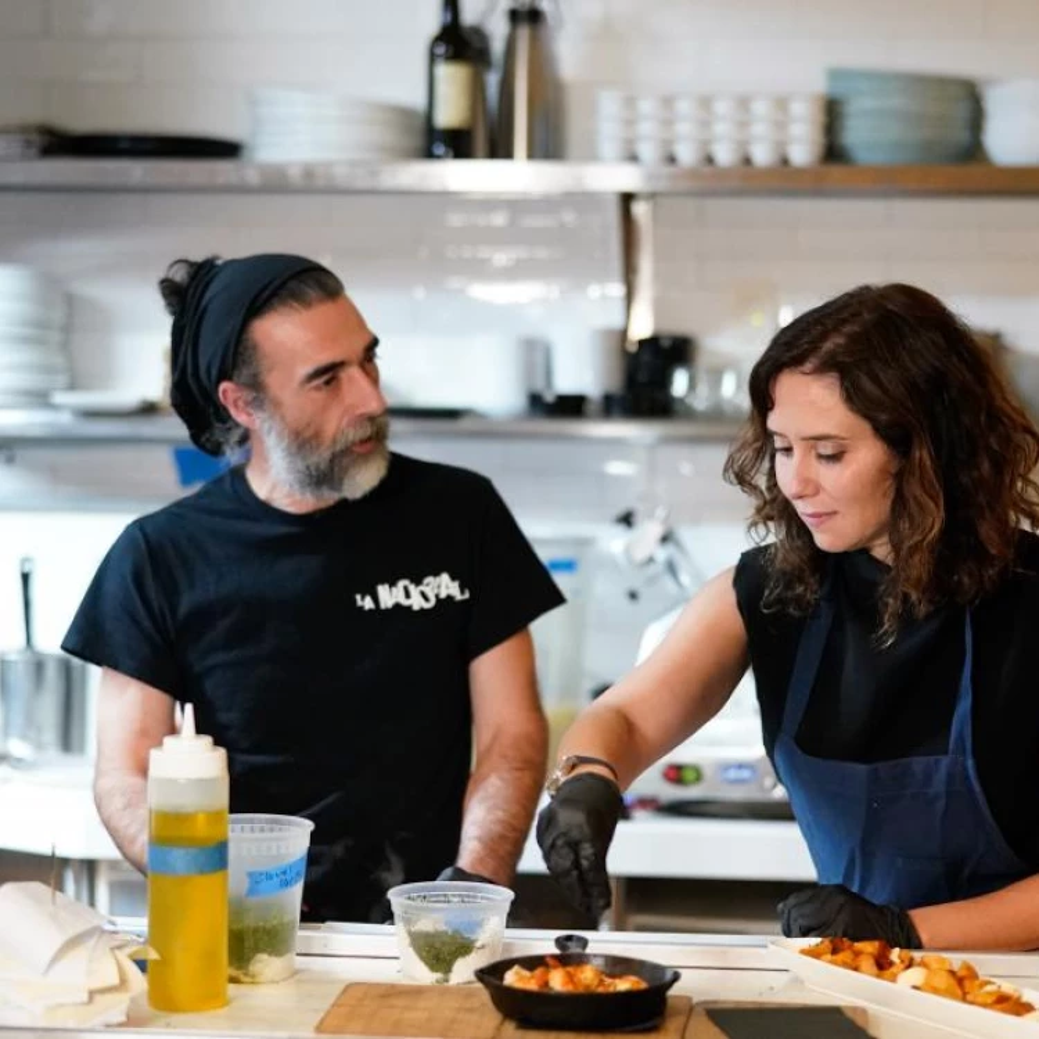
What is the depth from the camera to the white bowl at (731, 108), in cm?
388.5
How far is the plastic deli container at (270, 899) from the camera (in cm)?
189.0
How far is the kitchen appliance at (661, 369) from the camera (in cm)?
406.2
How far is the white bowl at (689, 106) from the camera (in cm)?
388.7
